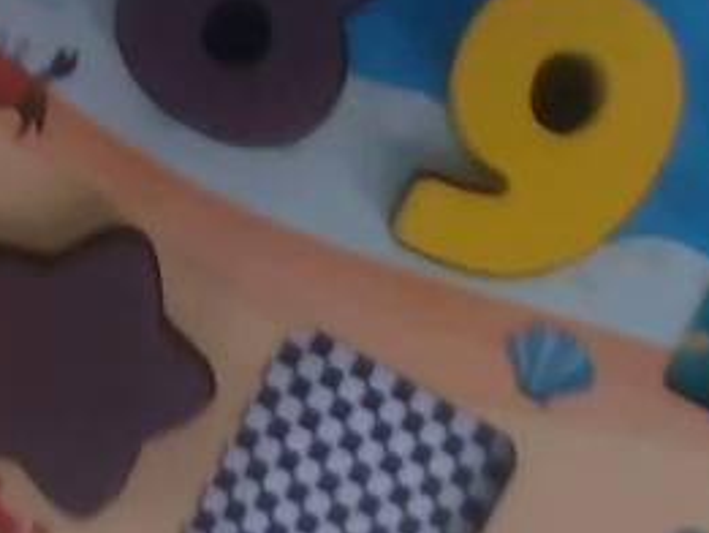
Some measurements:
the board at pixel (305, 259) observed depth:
8.2 in.
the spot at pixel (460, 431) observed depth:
8.2 in.
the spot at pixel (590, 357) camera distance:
8.3 in.
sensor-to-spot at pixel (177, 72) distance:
8.0 in.
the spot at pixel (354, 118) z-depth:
8.2 in.
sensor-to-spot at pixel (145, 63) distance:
8.0 in.
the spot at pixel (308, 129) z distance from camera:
8.0 in.
